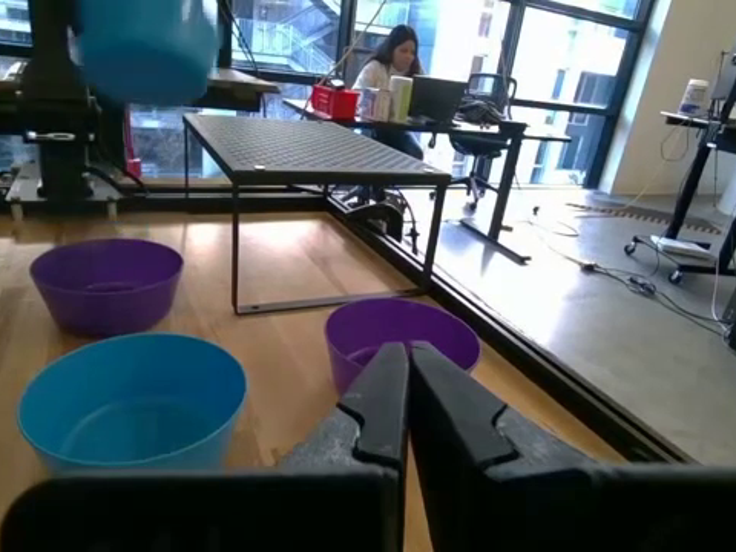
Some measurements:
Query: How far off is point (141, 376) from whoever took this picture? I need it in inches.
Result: 12.9 inches
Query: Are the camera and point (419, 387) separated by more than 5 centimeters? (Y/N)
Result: Y
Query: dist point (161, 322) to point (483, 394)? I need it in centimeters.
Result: 40.8 centimeters
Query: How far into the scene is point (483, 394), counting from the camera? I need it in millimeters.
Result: 79 millimeters
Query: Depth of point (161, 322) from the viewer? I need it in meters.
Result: 0.434 meters
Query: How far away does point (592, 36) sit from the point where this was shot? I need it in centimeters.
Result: 424.9 centimeters
